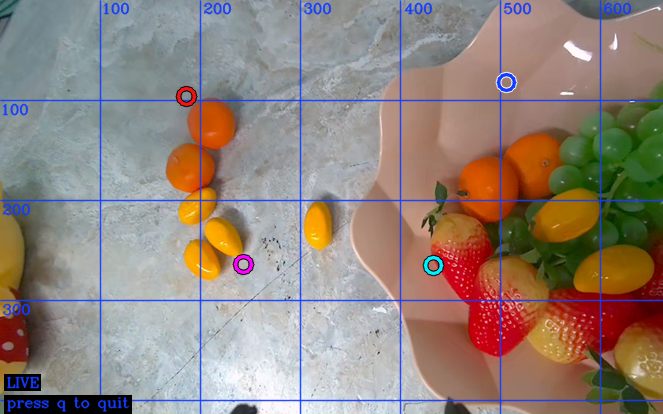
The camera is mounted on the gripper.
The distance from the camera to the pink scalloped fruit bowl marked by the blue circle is 245 mm.
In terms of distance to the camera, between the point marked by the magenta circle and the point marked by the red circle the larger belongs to the point marked by the red circle.
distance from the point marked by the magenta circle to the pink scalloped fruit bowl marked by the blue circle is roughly 252 mm
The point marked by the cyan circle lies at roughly 238 mm from the camera.
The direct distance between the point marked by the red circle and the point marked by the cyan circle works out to 294 mm.
